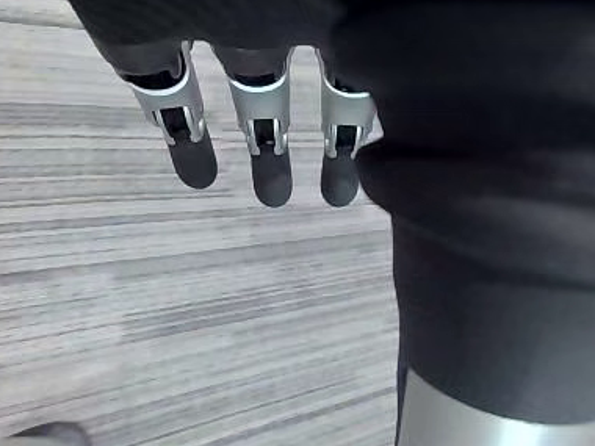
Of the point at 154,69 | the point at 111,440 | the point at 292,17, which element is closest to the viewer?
the point at 292,17

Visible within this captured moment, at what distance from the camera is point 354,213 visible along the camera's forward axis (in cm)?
74.1

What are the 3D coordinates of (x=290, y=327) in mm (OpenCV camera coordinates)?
(-9, 144, 653)

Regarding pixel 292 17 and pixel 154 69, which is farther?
pixel 154 69

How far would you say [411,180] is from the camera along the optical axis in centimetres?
6.2

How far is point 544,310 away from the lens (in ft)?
0.192

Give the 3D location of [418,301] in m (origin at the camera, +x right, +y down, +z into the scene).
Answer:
(0.019, 0.012, 0.071)

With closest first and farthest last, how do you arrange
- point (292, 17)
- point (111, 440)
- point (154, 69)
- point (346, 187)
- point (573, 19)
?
1. point (573, 19)
2. point (292, 17)
3. point (154, 69)
4. point (346, 187)
5. point (111, 440)

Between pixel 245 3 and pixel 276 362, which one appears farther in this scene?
pixel 276 362

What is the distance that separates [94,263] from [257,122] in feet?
1.549

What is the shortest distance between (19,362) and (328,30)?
571 mm

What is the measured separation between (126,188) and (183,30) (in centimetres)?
55.4

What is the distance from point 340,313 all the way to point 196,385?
0.221 meters

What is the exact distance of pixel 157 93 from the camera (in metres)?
0.136

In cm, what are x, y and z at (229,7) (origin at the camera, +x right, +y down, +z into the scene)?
(-1.0, -3.2, 7.7)

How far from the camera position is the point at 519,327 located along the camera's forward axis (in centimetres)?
6.1

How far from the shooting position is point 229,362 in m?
0.611

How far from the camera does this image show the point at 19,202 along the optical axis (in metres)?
0.564

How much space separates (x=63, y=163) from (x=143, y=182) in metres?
0.084

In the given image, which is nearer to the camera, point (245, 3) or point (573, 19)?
point (573, 19)

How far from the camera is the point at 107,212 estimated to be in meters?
0.596

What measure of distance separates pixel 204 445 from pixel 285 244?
0.277m

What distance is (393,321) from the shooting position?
72.6 centimetres
